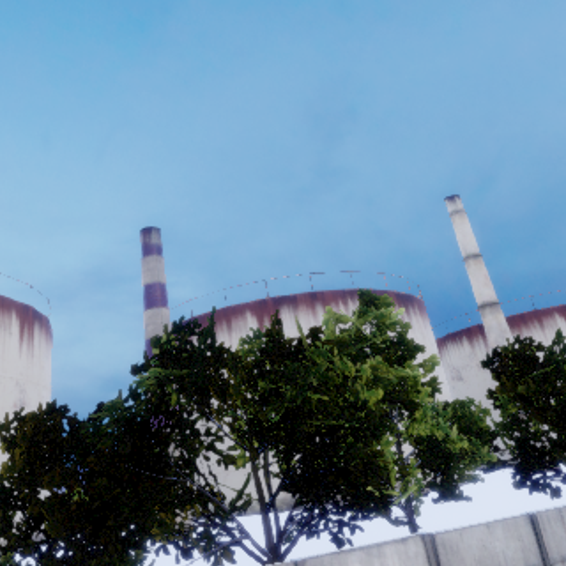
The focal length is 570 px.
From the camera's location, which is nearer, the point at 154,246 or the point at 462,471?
the point at 462,471

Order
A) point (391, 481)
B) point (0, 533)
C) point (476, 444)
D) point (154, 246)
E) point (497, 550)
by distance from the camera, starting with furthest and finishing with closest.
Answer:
1. point (154, 246)
2. point (476, 444)
3. point (391, 481)
4. point (0, 533)
5. point (497, 550)

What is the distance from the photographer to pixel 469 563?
1238cm

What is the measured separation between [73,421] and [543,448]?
59.4 ft

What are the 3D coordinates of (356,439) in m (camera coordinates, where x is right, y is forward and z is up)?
(1.57, 14.25, -3.54)

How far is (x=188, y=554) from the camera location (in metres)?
14.9

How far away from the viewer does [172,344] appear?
1526 centimetres

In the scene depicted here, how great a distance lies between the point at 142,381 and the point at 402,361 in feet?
34.9

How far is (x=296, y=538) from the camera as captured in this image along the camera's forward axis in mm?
14442

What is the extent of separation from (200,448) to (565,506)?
8131 mm

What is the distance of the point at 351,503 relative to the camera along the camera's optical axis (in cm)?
1500

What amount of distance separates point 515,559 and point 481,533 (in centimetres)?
92

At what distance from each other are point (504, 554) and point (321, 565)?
430 centimetres

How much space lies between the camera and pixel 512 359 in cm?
2404

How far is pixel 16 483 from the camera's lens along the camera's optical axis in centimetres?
1230

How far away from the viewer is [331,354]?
14.6 metres

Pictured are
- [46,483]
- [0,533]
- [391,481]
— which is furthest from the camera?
[391,481]

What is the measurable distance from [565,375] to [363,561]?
51.8ft

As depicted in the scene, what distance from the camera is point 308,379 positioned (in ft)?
40.4

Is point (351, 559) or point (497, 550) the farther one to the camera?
point (497, 550)

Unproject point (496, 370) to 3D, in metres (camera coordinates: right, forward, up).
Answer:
(8.52, 25.50, -3.37)

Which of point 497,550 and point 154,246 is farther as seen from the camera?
point 154,246

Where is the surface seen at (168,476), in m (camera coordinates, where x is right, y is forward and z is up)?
(-2.71, 13.39, -4.31)
